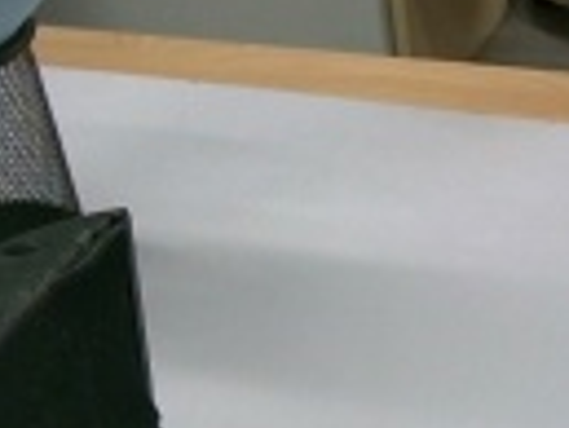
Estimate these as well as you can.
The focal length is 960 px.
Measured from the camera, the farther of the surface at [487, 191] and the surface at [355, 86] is the surface at [355, 86].
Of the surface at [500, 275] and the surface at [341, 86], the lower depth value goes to the surface at [500, 275].
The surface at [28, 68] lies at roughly 361 millimetres from the camera.
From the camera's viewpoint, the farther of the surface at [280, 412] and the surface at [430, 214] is the surface at [430, 214].
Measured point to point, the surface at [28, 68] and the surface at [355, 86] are 236 millimetres apart.
